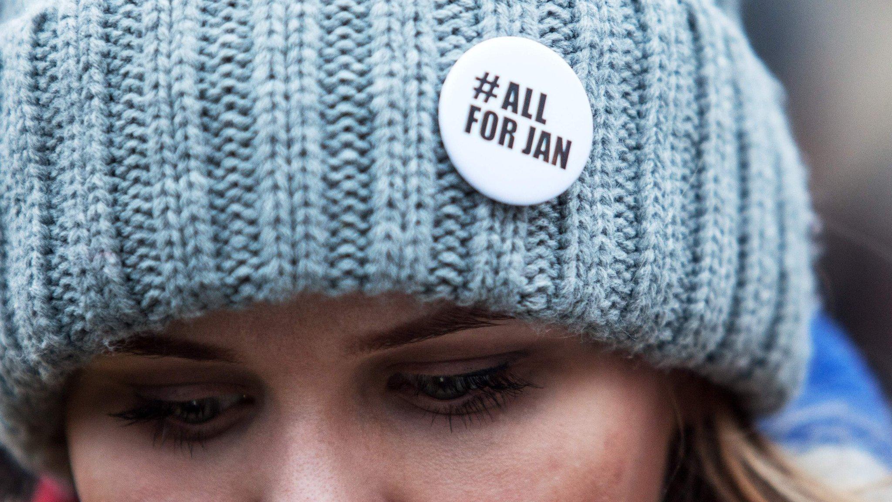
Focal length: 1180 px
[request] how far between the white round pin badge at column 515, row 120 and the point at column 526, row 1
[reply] 28 mm
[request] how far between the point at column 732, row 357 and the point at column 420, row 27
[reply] 122 mm
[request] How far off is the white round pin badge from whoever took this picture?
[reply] 264 mm
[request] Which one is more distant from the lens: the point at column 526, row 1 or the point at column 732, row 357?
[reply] the point at column 732, row 357
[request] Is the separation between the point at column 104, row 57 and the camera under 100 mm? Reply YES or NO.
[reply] NO
